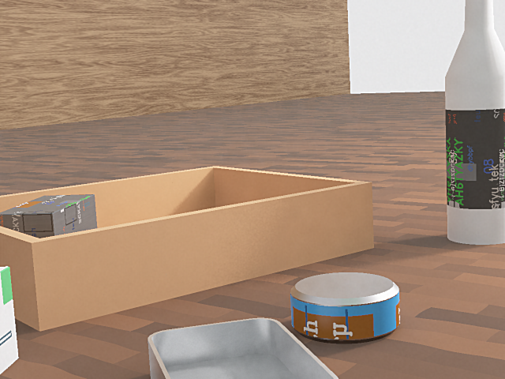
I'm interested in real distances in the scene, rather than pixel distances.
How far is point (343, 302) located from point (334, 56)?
17.322ft

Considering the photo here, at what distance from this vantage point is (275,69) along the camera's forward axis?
5212 millimetres

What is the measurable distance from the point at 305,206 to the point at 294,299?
0.765 ft

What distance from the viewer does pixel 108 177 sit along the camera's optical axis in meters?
1.694

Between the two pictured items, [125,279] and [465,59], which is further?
[465,59]

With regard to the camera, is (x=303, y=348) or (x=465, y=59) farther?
(x=465, y=59)

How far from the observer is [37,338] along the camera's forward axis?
0.656 metres

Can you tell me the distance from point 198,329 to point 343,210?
13.68 inches

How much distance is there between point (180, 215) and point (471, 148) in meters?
0.343

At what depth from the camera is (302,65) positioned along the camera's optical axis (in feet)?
17.862

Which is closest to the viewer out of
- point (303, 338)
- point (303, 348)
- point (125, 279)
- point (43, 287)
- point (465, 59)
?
point (303, 348)

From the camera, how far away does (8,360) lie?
23.26 inches

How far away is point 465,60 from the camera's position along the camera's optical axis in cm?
88.9

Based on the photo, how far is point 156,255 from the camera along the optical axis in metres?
0.738

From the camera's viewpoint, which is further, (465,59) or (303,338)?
(465,59)

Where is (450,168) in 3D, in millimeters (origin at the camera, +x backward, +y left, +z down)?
(-917, -225, -24)

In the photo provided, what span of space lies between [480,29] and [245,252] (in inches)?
14.22

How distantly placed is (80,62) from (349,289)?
3.537m

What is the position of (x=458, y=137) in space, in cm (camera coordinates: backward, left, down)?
(-90.0, -22.9, -5.7)

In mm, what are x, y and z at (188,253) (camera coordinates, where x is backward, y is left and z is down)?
(-760, 60, 60)

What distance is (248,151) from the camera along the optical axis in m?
2.068

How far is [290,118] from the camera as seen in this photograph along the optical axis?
339.2cm

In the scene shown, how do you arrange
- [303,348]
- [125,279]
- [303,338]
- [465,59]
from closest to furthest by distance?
1. [303,348]
2. [303,338]
3. [125,279]
4. [465,59]
